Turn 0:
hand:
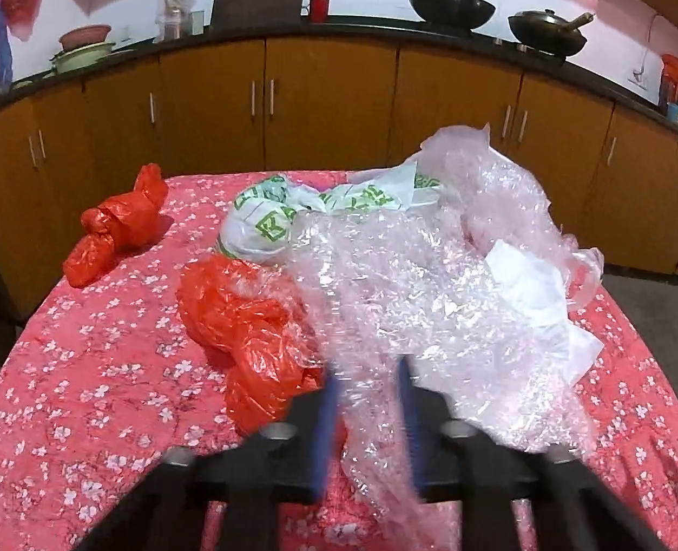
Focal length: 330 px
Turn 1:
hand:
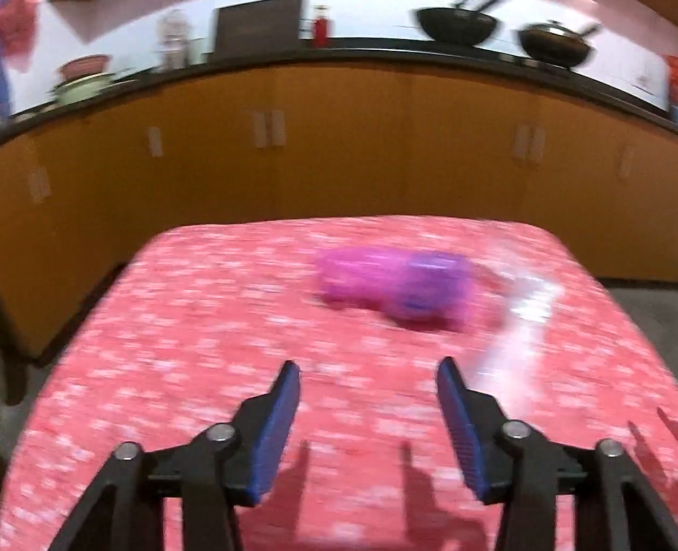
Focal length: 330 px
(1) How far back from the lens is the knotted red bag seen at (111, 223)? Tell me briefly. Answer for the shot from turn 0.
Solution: About 24.9 cm.
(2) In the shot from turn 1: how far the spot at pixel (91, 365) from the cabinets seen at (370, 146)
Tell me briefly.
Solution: About 86.0 cm.
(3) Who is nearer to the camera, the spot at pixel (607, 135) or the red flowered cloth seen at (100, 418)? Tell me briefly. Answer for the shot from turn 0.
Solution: That's the red flowered cloth seen at (100, 418).
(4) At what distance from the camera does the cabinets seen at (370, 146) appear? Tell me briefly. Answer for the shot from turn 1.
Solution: Around 89.5 cm.
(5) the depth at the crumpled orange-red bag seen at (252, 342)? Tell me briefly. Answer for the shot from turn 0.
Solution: Around 12.9 cm.
